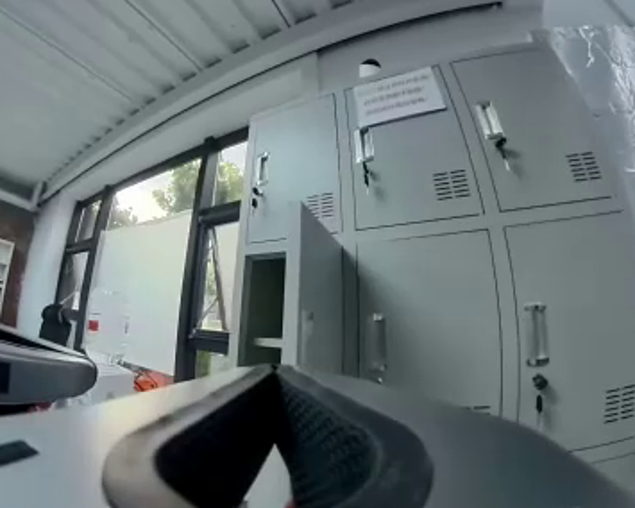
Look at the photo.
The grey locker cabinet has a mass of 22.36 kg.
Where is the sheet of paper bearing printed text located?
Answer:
On the upper middle locker door
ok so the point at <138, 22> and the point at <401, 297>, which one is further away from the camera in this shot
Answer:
point at <138, 22>
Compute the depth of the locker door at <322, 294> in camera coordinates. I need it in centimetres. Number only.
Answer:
42.2
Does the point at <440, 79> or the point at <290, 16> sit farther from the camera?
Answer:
point at <290, 16>
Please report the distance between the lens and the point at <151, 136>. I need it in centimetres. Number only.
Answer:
180.8
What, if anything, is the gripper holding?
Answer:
The gripper does not appear to be holding anything.
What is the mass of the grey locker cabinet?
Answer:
The mass of the grey locker cabinet is 22.36 kg.
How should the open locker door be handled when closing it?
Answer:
Push it gently by its outer edge or handle, ensuring that nothing is caught in the opening.
